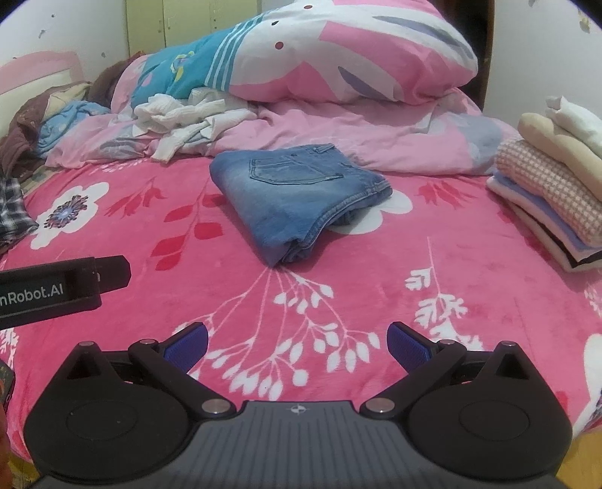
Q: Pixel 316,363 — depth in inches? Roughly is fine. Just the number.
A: 10
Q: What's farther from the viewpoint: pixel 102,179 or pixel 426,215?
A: pixel 102,179
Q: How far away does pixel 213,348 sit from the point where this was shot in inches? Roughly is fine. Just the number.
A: 10
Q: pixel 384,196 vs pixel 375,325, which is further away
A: pixel 384,196
